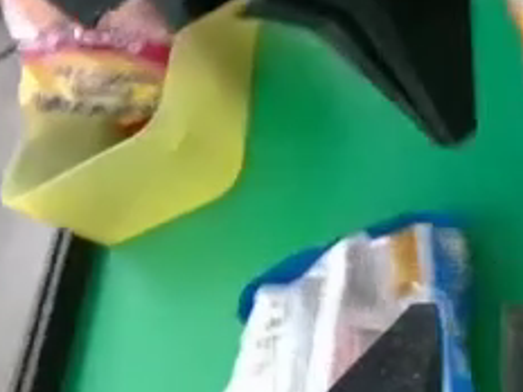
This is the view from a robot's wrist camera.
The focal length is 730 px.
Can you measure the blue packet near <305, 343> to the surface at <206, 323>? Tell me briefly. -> The distance is about 114 millimetres.
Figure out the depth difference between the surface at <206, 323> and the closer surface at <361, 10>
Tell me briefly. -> 168 millimetres, approximately.
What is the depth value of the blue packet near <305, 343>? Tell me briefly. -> 269 millimetres, roughly.
